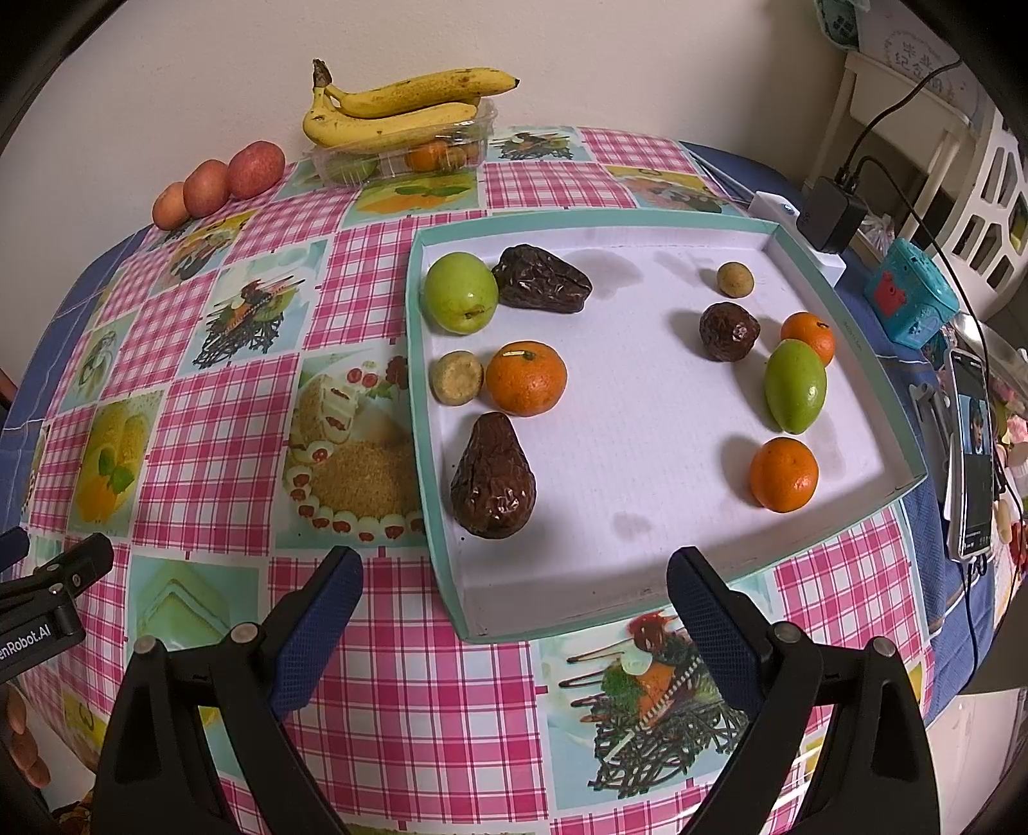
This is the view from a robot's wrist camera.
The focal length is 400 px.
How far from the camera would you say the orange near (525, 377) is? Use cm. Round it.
Approx. 17 cm.

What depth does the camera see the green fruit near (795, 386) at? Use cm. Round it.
Approx. 16 cm.

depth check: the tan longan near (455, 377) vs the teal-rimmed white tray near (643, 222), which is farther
The teal-rimmed white tray.

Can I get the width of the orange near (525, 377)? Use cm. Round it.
Approx. 4 cm.

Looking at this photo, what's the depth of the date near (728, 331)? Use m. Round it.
Approx. 0.18 m.

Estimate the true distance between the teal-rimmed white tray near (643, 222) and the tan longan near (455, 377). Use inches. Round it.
Approx. 7 in.

